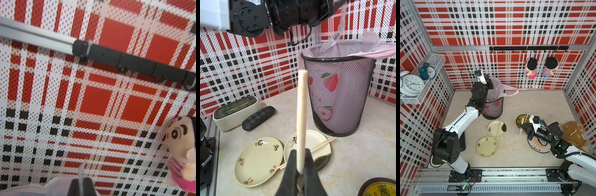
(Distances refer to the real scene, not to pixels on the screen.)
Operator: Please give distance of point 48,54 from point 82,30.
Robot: 8.4 cm.
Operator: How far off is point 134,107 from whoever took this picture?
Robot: 43.0 cm.
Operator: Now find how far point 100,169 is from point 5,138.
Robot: 28.8 cm.
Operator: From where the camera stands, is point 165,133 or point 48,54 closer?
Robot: Point 48,54.
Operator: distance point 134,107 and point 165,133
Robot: 14.1 cm.
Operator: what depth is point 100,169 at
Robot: 49.1 cm.
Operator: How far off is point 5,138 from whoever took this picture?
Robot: 37.4 cm.
